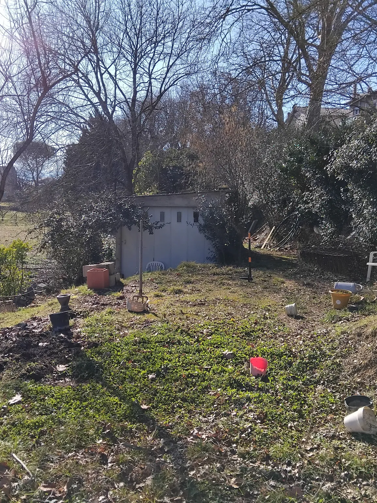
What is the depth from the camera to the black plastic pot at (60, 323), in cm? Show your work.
Opposite edges: (49, 317), (69, 317)
True size across the line of sight ≈ 28.2 cm
Size in pixels = 69 − 49 = 20 px
Focal length ≈ 440 px
Distance from the camera = focal length × true size ÷ size in pixels = 440 × 28.2 ÷ 20 = 620.4 cm
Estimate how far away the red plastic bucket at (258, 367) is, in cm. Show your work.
Opposite edges: (259, 356), (259, 375)
True size across the line of sight ≈ 20.0 cm
Size in pixels = 375 − 356 = 19 px
Distance from the camera = focal length × true size ÷ size in pixels = 440 × 20.0 ÷ 19 = 463.2 cm
